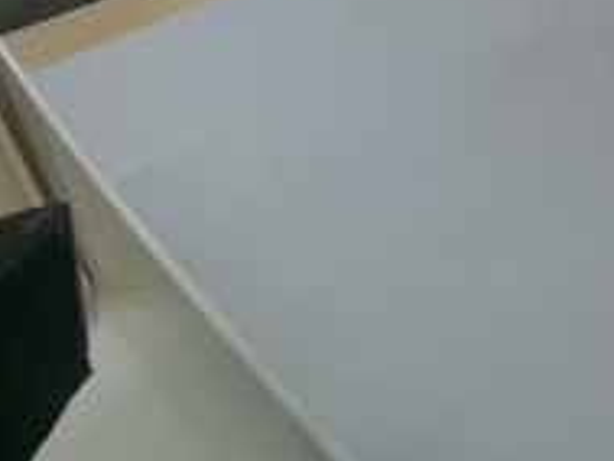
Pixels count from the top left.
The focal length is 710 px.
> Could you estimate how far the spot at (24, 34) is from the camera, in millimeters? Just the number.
487
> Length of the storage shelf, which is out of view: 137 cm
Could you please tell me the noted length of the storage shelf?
The storage shelf is noted as being 137 cm long.
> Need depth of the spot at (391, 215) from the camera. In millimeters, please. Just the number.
302
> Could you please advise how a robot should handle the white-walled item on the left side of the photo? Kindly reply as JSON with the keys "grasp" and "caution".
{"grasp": "Pinch the thin upper rim of the wall, with one finger on each side", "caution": "Close gently and check that the inside is clear before lifting"}
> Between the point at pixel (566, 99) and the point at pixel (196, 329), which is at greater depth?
point at pixel (566, 99)
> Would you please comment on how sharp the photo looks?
The photo is rather soft and blurry, with little fine detail visible.
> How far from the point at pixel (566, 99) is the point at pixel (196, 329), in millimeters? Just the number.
270
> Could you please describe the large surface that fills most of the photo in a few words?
A plain, flat, pale grey surface
